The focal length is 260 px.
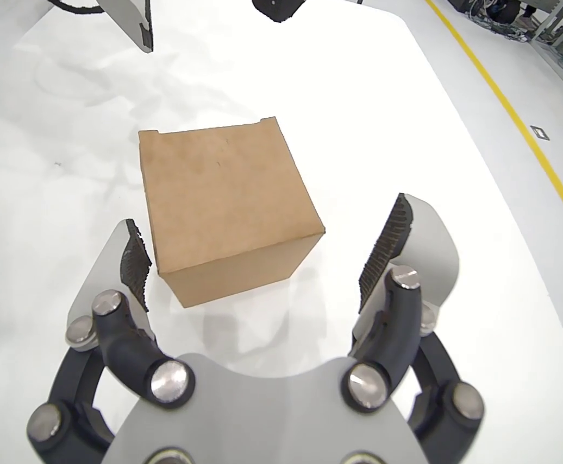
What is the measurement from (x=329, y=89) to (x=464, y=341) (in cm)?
31.1

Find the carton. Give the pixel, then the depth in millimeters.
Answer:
(225,201), 129 millimeters

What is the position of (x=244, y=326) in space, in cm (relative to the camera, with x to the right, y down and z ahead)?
(-2.8, 6.6, 18.8)

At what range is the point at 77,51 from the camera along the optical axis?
0.884ft

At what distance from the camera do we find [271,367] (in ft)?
0.59

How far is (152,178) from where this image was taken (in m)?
0.13

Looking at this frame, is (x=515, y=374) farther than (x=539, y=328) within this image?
No

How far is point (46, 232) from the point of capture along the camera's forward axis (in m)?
0.18

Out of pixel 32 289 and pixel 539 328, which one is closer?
pixel 32 289

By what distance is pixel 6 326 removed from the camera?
0.510 feet

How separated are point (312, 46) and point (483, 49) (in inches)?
113.08

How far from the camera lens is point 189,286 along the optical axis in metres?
0.14

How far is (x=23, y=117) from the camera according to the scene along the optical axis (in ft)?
0.72

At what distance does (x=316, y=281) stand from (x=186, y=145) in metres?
0.14

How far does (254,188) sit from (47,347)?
0.16m

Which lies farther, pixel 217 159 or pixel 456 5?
pixel 456 5

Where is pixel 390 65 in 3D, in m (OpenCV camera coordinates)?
(0.172, -0.265, 0.390)

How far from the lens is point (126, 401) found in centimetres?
15.6
